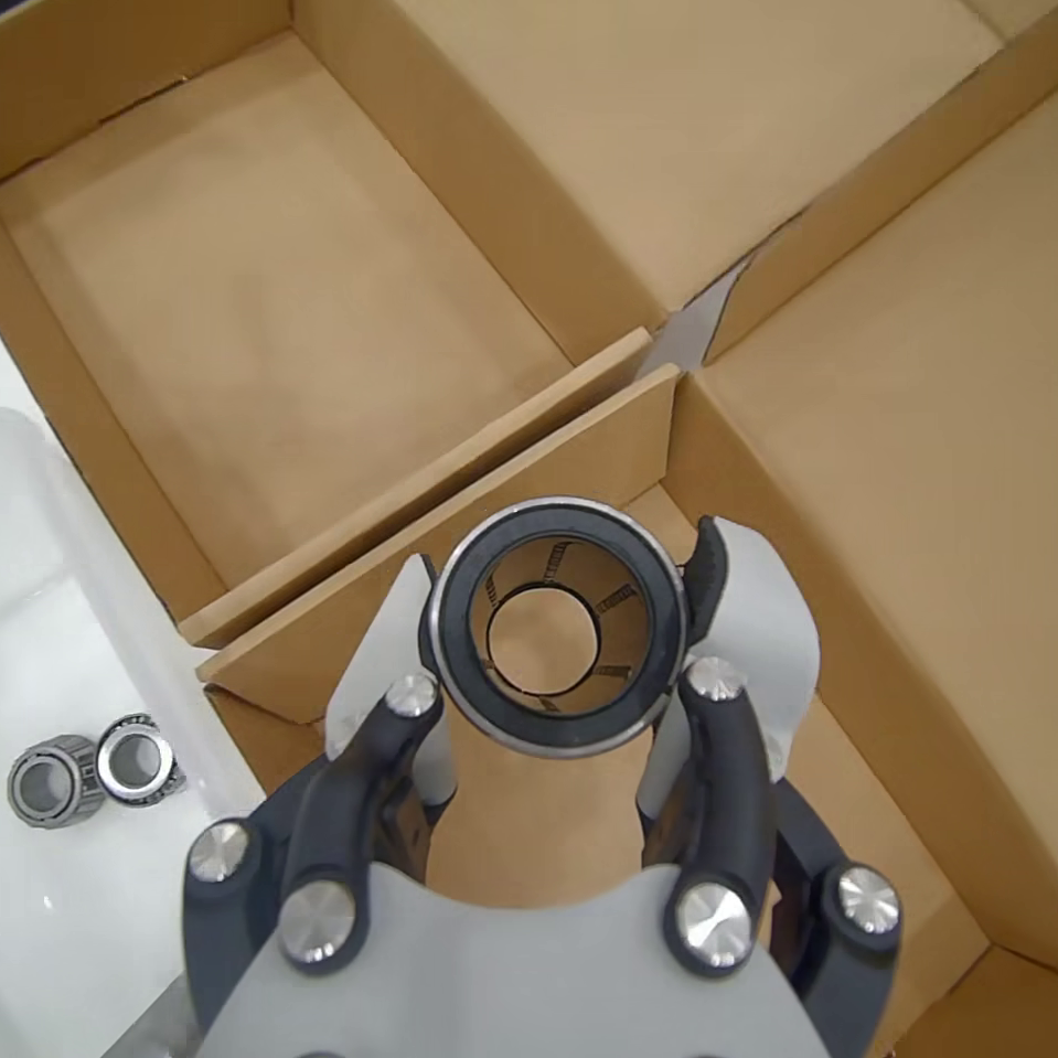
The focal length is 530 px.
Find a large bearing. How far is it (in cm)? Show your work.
Pixel: (584, 551)
Edge pixels: (519, 749), (595, 502)
Size in pixels = √((595 − 519)² + (749 − 502)²) = 258 px
True size ≈ 4.8 cm
Distance = focal length × true size ÷ size in pixels = 530 × 4.8 ÷ 258 = 9.9 cm
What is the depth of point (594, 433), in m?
0.196
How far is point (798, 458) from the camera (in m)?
0.190
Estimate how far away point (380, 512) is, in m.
0.183
